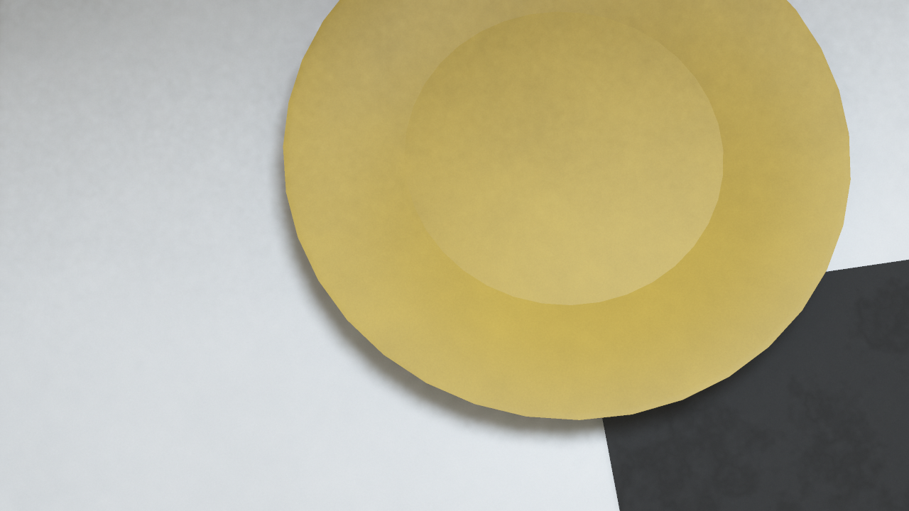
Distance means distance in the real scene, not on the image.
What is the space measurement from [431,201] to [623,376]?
0.116 meters

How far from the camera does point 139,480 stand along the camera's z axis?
52.7cm

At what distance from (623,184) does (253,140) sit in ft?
0.560

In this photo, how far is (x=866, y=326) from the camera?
1.782ft

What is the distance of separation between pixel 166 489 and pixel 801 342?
278 millimetres

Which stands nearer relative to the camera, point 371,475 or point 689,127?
point 371,475

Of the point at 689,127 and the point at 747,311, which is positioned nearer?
the point at 747,311

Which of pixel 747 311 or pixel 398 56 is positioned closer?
pixel 747 311

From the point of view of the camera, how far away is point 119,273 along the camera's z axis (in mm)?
557

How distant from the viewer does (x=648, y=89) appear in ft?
1.893

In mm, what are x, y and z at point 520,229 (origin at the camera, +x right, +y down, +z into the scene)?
(29, -12, 556)

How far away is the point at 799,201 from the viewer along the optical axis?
1.798ft

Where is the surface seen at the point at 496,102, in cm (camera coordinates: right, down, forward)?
(1.9, -7.0, 57.6)

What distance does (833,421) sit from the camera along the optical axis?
1.738 feet

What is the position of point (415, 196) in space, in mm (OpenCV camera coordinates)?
(-18, -26, 561)

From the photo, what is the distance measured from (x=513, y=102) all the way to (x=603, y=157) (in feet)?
0.161

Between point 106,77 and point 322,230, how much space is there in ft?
0.446

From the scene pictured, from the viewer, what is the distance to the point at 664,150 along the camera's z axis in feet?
1.860

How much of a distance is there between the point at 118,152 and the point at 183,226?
0.161 ft

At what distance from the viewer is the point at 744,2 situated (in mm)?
579

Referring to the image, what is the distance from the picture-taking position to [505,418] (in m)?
0.534
